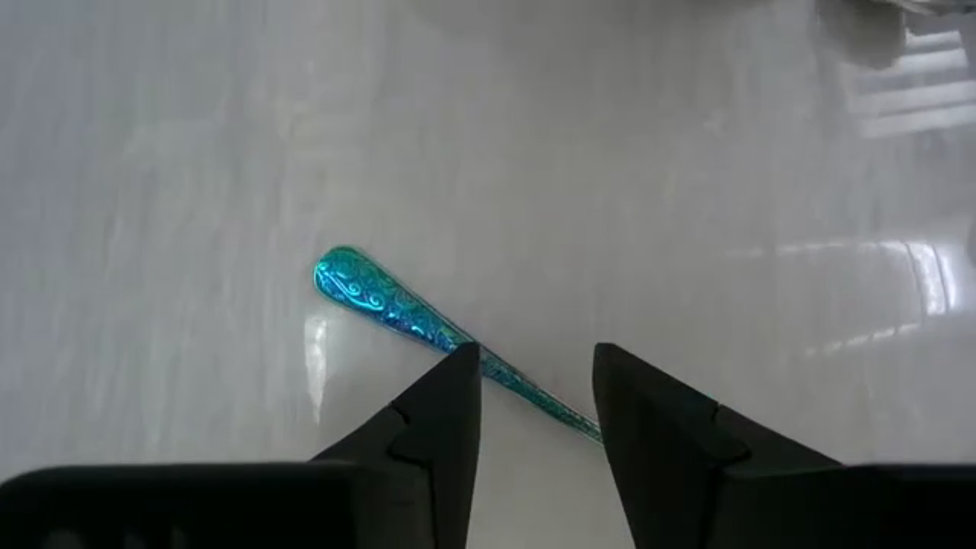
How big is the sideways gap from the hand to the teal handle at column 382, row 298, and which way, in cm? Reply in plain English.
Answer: The lateral shift required before the jaws line up with the teal handle at column 382, row 298 is 4.9 cm left.
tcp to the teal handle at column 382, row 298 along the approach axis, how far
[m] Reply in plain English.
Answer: Along the tool axis, the teal handle at column 382, row 298 sits beyond the tool tip by 0.064 m.
